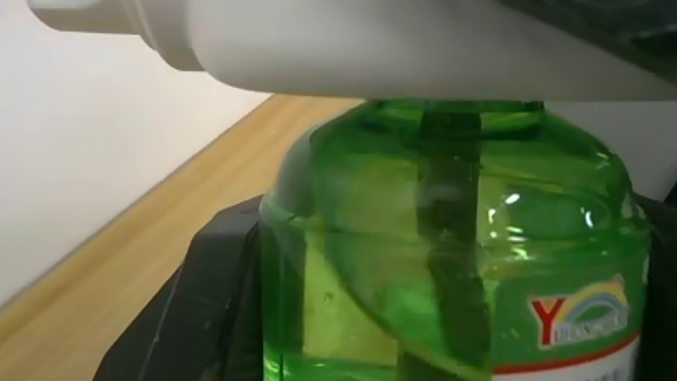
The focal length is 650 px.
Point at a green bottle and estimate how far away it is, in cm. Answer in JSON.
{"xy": [456, 245], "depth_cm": 6.2}
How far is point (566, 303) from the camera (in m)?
0.061
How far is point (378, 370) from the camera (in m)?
0.064
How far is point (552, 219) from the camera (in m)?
0.063
